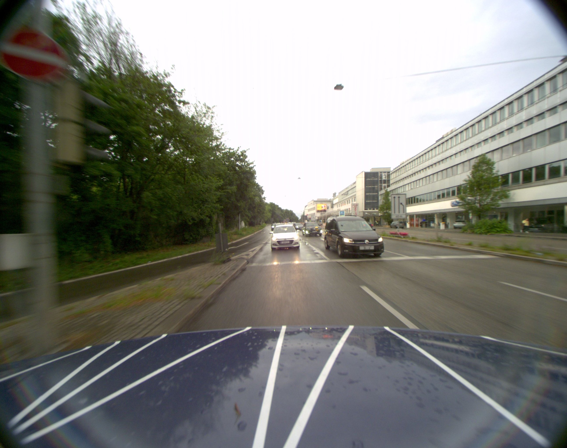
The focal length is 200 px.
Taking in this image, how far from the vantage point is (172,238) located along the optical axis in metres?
17.2

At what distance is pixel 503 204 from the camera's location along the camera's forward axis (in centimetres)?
2457

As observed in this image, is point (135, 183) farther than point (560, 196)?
No

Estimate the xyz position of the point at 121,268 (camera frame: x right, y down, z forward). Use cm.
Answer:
(-750, 195, 914)

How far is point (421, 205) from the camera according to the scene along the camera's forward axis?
141 ft

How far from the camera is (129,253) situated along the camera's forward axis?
42.0 feet

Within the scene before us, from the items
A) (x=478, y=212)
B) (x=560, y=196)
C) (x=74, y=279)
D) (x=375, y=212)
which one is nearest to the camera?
(x=74, y=279)

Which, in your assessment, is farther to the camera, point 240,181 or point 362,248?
point 240,181

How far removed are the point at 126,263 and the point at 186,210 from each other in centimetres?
454

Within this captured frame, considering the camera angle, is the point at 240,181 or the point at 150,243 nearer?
the point at 150,243

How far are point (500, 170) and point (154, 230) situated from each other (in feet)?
128

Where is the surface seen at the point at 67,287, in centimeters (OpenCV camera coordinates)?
(-762, 215, 699)

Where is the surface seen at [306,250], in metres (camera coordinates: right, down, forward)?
(1.26, 1.41, 11.70)

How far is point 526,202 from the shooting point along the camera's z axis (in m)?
22.0

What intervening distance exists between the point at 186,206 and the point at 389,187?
5993 cm

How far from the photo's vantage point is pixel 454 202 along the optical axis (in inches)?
1279

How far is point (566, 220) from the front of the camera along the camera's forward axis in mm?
21440

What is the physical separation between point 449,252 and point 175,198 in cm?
1543

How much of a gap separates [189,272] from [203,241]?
11.2 m

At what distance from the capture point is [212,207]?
54.2 ft

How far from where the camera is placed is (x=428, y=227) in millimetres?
40481

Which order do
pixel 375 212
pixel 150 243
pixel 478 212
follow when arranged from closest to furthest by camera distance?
pixel 150 243
pixel 478 212
pixel 375 212

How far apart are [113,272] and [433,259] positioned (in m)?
13.5
